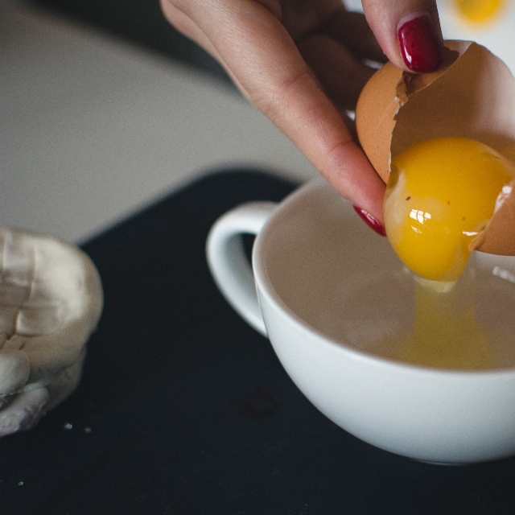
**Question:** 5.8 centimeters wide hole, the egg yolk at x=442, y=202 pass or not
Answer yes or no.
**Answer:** Yes.

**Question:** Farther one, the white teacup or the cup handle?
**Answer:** The cup handle.

